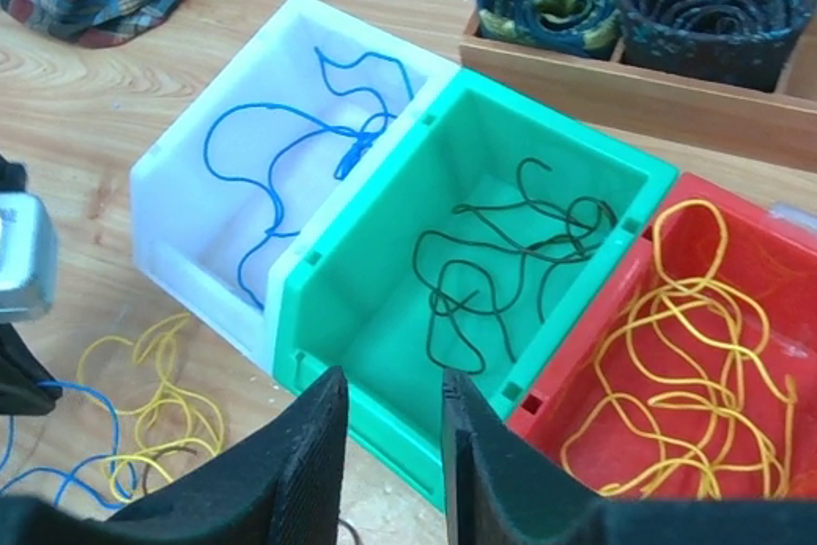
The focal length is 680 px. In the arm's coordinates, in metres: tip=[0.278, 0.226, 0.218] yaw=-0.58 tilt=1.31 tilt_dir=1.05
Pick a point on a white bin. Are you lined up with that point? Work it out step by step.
White bin: at (205, 216)
Spot straight below the gripper: (498, 513)
Offset right in the image: about -0.166 m
Offset up in the image: about 0.172 m
Image right, in the arm's axes = (cos(yaw), sin(yaw)) = (cos(-0.58), sin(-0.58)) = (0.836, -0.548)
Image up, in the arm's axes = (-sin(yaw), cos(yaw)) = (0.548, 0.836)
Move = offset right * image right + offset up * image up = -0.166 * (0.836, -0.548) + 0.172 * (0.548, 0.836) = (-0.045, 0.235) m
Target = tip + move = (0.278, 0.226) + (-0.045, 0.235) = (0.233, 0.461) m
Distance to move = sqrt((-0.045)^2 + 0.235^2) = 0.239 m
Lined up (within 0.02 m)? 0.239 >= 0.02, so no
